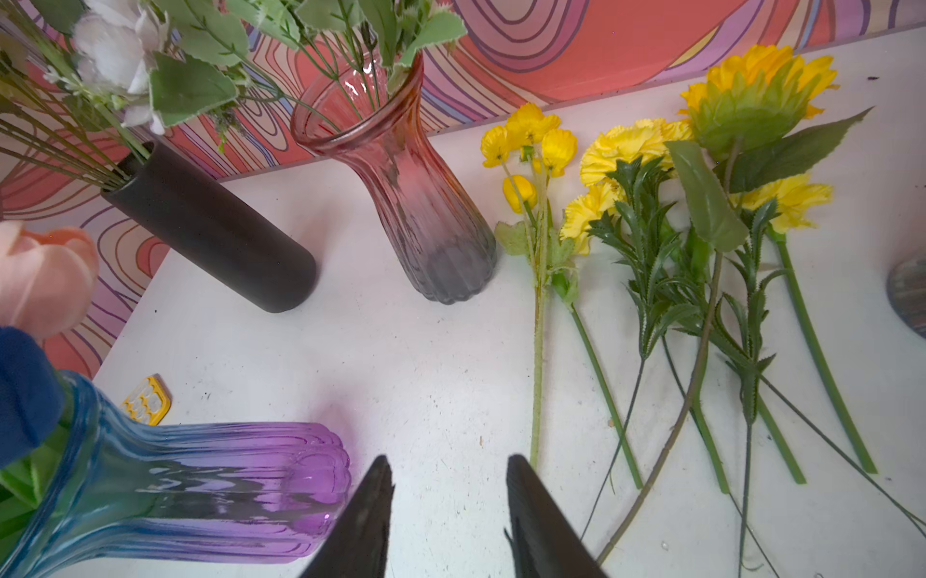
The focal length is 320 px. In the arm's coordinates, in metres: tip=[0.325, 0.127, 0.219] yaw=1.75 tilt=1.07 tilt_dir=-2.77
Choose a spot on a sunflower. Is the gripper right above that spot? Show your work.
Sunflower: pixel (751, 85)
Going straight down, the gripper lands at: (531, 498)
Offset right in the image: about 0.200 m
Offset up in the image: about 0.234 m
Image right, in the arm's axes = (cos(yaw), sin(yaw)) = (cos(1.75), sin(1.75)) = (-0.178, 0.984)
Image up, in the arm's axes = (-sin(yaw), cos(yaw)) = (-0.984, -0.178)
Move = offset right * image right + offset up * image up = 0.200 * (-0.178, 0.984) + 0.234 * (-0.984, -0.178) = (-0.266, 0.155) m
Target = tip + move = (0.325, 0.127) + (-0.266, 0.155) = (0.059, 0.282) m
Distance to move = sqrt((-0.266)^2 + 0.155^2) = 0.308 m
Lined up (within 0.02 m)? 0.308 >= 0.02, so no
